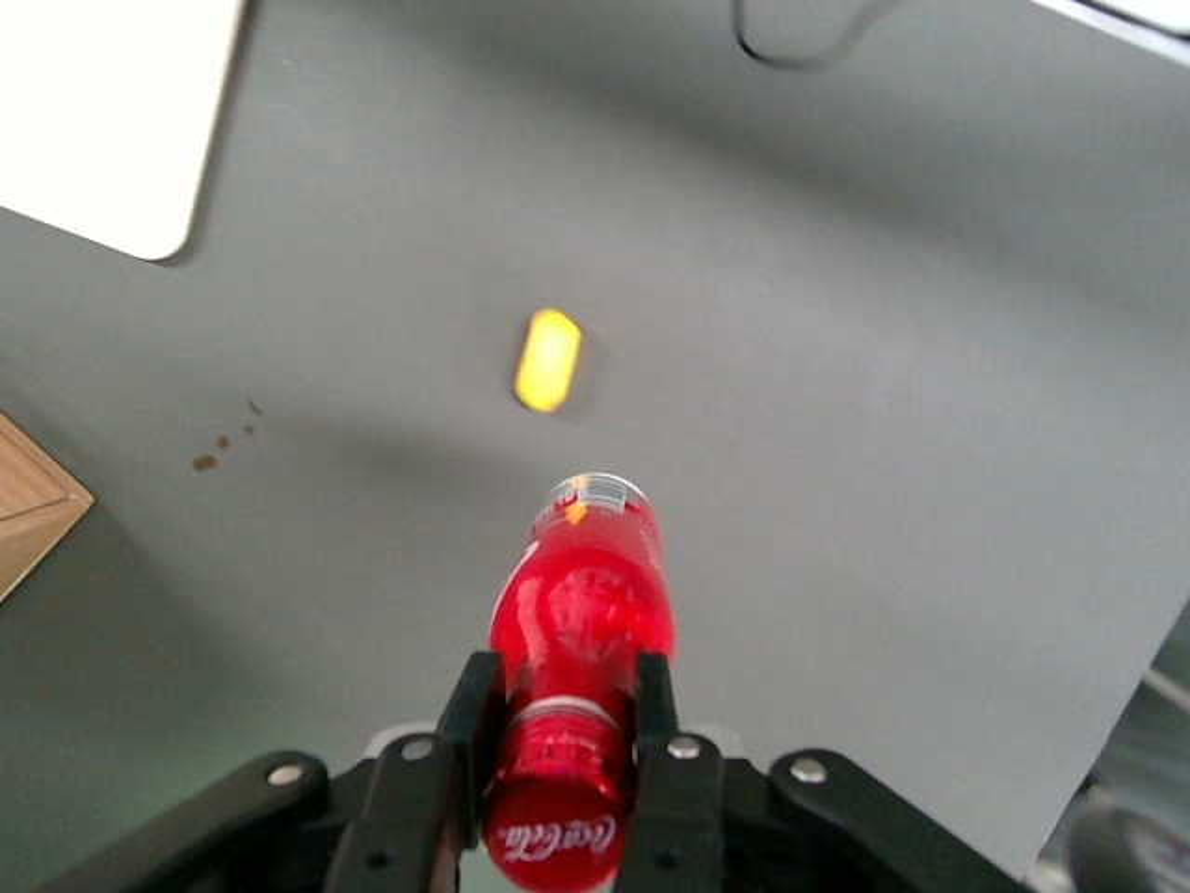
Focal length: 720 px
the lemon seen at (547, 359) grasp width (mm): 45
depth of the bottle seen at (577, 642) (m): 0.148
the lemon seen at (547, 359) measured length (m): 0.083
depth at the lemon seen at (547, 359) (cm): 57.3
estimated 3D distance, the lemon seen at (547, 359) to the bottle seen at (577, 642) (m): 0.440
